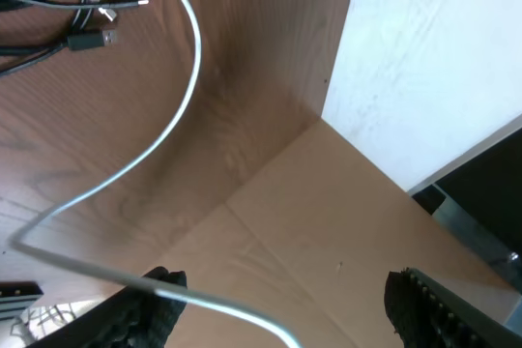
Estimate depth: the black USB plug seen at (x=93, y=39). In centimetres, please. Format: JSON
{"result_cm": 26.2}

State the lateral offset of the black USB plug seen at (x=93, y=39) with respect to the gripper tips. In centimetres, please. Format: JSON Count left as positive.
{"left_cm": 16.3}

